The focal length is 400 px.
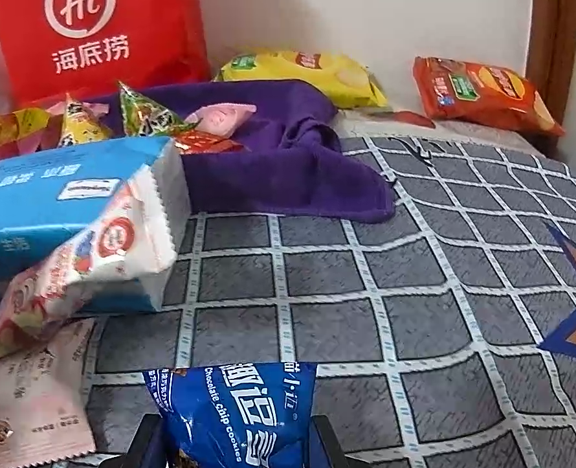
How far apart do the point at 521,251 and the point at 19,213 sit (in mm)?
269

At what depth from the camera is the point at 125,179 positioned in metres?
0.162

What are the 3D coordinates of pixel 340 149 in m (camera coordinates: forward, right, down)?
(0.269, 0.036, -0.058)

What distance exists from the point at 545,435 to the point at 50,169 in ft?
0.822

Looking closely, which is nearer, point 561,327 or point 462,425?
point 462,425

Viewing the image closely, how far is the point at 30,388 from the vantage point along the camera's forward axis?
0.118m

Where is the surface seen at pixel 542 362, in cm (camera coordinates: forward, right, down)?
(14.8, 11.7, 4.9)

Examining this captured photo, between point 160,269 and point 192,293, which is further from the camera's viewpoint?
point 192,293

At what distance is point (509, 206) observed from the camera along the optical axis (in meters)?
0.259

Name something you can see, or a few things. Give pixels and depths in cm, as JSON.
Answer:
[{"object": "blue tissue pack", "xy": [34, 214], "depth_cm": 14.7}, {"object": "red-and-white snack bag", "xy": [86, 266], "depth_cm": 11.8}, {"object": "pink packet", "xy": [34, 402], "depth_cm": 11.4}, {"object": "bedcover", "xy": [422, 337], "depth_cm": 16.1}, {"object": "blue chocolate chip cookie packet", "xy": [241, 421], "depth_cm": 9.8}, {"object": "purple cloth", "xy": [280, 169], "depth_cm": 22.5}]

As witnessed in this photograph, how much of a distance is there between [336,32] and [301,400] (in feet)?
1.606

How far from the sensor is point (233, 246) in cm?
21.4

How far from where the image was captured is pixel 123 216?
0.403 ft

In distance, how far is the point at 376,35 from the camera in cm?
47.9

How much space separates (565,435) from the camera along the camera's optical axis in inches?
4.57

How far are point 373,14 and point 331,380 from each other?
19.00 inches

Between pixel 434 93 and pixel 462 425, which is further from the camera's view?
pixel 434 93

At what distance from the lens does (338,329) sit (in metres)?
0.165
